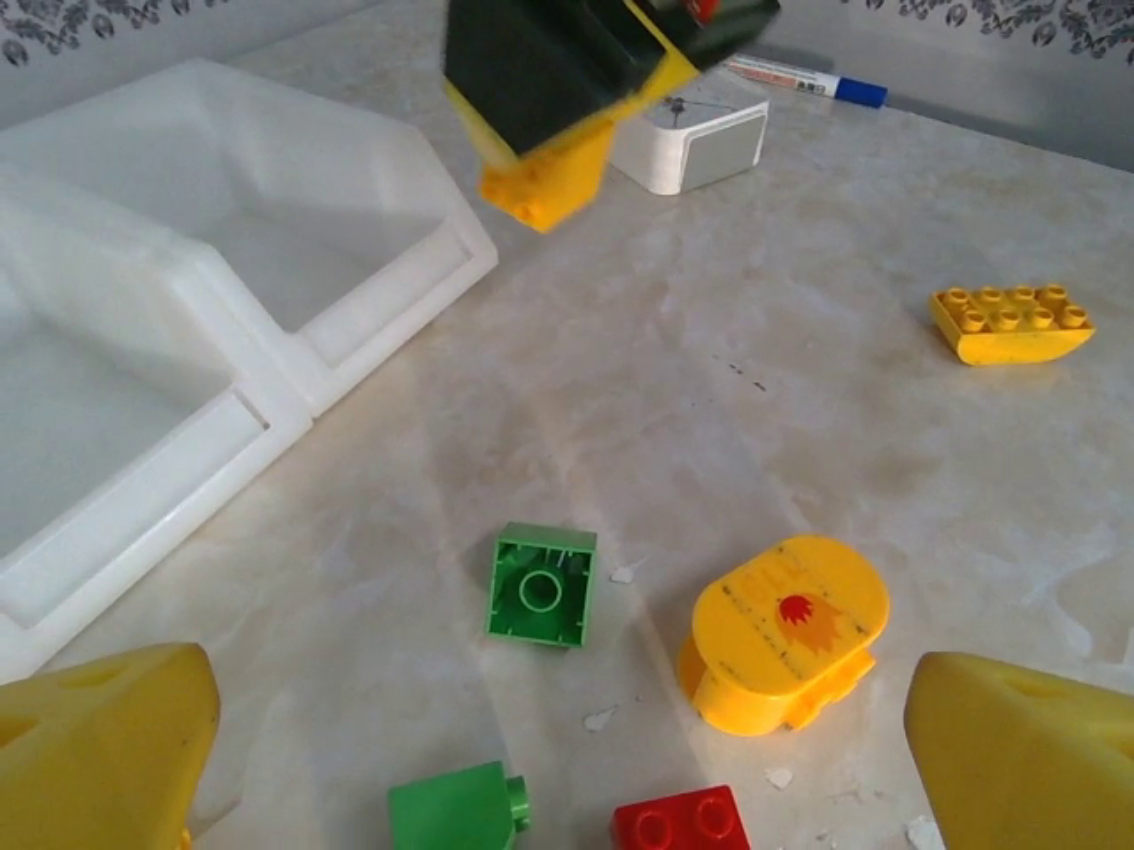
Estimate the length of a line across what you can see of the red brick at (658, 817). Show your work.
Physical span ≈ 3.1 cm
Edges: (613, 817), (739, 817)
Span in the image = 739 - 613 = 126 px
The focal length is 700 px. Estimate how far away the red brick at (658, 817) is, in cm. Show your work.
Distance = focal length · physical span / span in the image = 700 · 3.1 / 126 = 17.2 cm
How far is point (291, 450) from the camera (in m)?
0.280
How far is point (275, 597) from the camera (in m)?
0.237
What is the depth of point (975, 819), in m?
0.081
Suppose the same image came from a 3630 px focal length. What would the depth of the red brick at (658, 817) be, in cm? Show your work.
Distance = focal length · physical span / span in the image = 3630 · 3.1 / 126 = 89.3 cm
